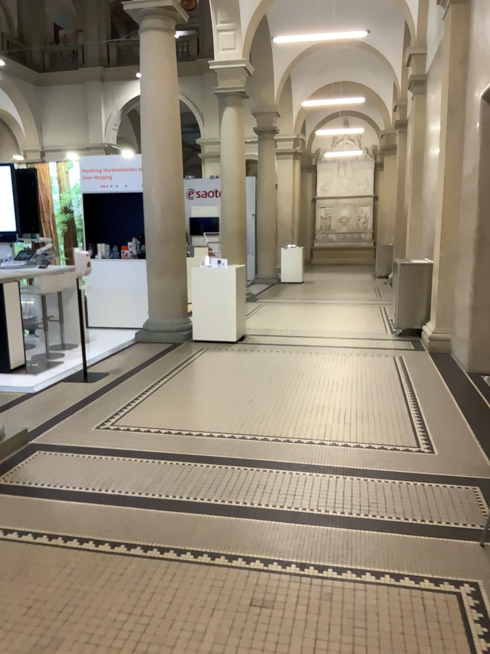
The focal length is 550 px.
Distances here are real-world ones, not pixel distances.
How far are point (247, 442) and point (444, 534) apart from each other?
1495mm

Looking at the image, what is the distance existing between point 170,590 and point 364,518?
3.44ft

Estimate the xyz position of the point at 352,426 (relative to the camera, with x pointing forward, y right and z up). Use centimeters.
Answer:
(401, 80, -78)

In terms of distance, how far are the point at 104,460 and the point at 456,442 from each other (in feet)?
7.65

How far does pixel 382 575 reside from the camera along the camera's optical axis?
228 cm

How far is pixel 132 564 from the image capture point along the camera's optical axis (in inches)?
93.2

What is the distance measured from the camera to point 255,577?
226 cm

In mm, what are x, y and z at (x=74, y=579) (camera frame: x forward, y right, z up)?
(2270, -707, -1081)

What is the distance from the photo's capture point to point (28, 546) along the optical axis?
8.20 feet

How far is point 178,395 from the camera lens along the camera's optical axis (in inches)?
187

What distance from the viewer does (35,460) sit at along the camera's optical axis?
3441 millimetres

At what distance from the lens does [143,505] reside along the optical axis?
288cm

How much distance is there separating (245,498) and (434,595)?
3.64ft

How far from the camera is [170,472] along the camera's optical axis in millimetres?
3266

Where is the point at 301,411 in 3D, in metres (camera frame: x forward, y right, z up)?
(4.36, 0.46, -0.73)

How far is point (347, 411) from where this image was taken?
4.33 meters
